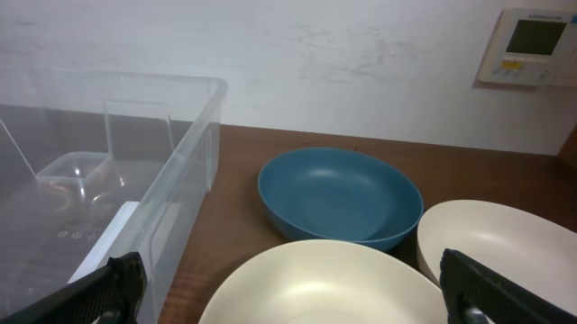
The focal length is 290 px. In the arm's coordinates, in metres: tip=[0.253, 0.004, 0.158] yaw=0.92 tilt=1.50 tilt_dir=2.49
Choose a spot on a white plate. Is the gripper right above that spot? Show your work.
White plate: pixel (317, 282)
Where the gripper would land: below the image
Offset right in the image ≈ 0.041 m
Offset up in the image ≈ 0.124 m
Image right, in the arm's axes = (cos(yaw), sin(yaw)) = (cos(0.92), sin(0.92)) = (0.606, 0.796)
Image up, in the arm's axes = (-sin(yaw), cos(yaw)) = (-0.796, 0.606)
Move = offset right × image right + offset up × image up = 0.041 × (0.606, 0.796) + 0.124 × (-0.796, 0.606) = (-0.074, 0.108) m
Goal = tip + move = (0.253, 0.004) + (-0.074, 0.108) = (0.179, 0.112) m
Length of the move = √((-0.074)² + 0.108²) = 0.131 m
Lined up (within 0.02 m)? 0.131 ≥ 0.02, so no
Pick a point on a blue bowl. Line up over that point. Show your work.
Blue bowl: pixel (337, 196)
Where the gripper would land: below the image
Offset right in the image ≈ 0.083 m
Offset up in the image ≈ 0.278 m
Image right, in the arm's axes = (cos(yaw), sin(yaw)) = (cos(0.92), sin(0.92)) = (0.606, 0.796)
Image up, in the arm's axes = (-sin(yaw), cos(yaw)) = (-0.796, 0.606)
Move = offset right × image right + offset up × image up = 0.083 × (0.606, 0.796) + 0.278 × (-0.796, 0.606) = (-0.171, 0.235) m
Goal = tip + move = (0.253, 0.004) + (-0.171, 0.235) = (0.082, 0.239) m
Length of the move = √((-0.171)² + 0.235²) = 0.291 m
Lined up already (within 0.02 m)? 0.291 ≥ 0.02, so no
